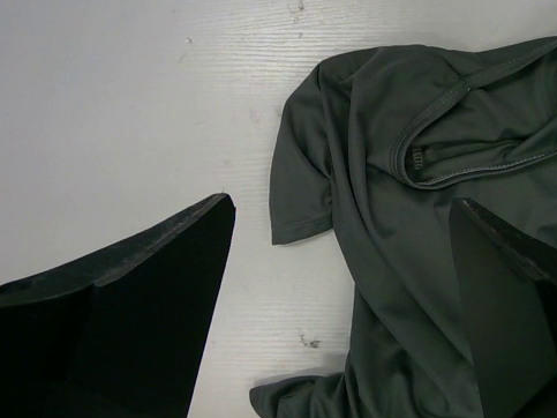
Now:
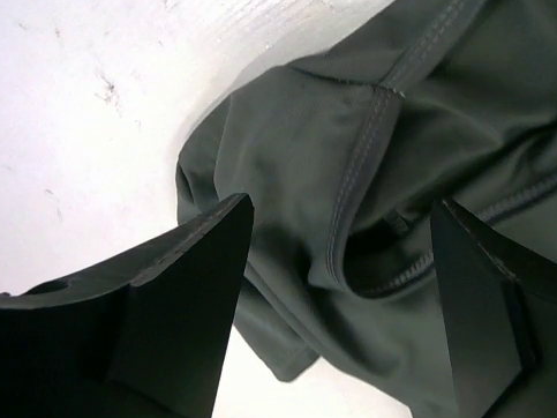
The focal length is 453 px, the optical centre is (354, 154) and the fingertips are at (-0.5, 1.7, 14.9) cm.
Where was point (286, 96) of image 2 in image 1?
[421, 57]
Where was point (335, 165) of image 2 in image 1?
[420, 104]
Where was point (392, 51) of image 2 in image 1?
[478, 65]
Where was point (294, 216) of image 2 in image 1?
[378, 122]
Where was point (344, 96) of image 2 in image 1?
[445, 73]
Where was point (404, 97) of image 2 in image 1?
[468, 91]
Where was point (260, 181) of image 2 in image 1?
[381, 89]
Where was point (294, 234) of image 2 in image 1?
[369, 133]
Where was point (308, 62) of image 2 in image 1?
[439, 50]
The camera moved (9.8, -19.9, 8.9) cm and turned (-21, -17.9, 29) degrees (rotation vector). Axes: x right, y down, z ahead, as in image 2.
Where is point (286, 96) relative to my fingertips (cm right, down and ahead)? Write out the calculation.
In image 1: (421, 57)
Lens distortion: small
With the camera's turn undone = (421, 57) rotated by (21, 17.9, -29) degrees = (476, -224)
Disparity in y = -224 - 96 = -320 px
Pixels from centre = -224 - 154 = -378 px
Depth = (focal length * move down - pixels from centre * move ahead) / disparity = (453 * (-19.9) - (-378) * 8.9) / (-320) = (-9014.7 - (-3364.2)) / (-320) = -5650.5 / (-320) = 17.7 cm
Right of the camera = (x - centre x) * depth / focal length = (286 - 354) * 17.7 / 453 = -2.7 cm
Down from the camera = (y - centre y) * depth / focal length = (96 - 154) * 17.7 / 453 = -2.3 cm
From the fingertips = (right, down, depth) - fingertips = (-2.7, -2.3, 17.7) - (-0.5, 1.7, 14.9) = (-2.2, -4.0, 2.8) cm
Is that point where the fingertips would close? no
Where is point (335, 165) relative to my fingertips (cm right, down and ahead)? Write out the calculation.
In image 1: (420, 104)
Lens distortion: small
With the camera's turn undone = (420, 104) rotated by (21, 17.9, -29) degrees = (501, -163)
Disparity in y = -163 - 165 = -328 px
Pixels from centre = -163 - 154 = -317 px
Depth = (focal length * move down - pixels from centre * move ahead) / disparity = (453 * (-19.9) - (-317) * 8.9) / (-328) = (-9014.7 - (-2821.3)) / (-328) = -6193.4 / (-328) = 18.9 cm
Right of the camera = (x - centre x) * depth / focal length = (335 - 354) * 18.9 / 453 = -0.8 cm
Down from the camera = (y - centre y) * depth / focal length = (165 - 154) * 18.9 / 453 = 0.5 cm
From the fingertips = (right, down, depth) - fingertips = (-0.8, 0.5, 18.9) - (-0.5, 1.7, 14.9) = (-0.3, -1.2, 4.0) cm
Is that point where the fingertips would close? no
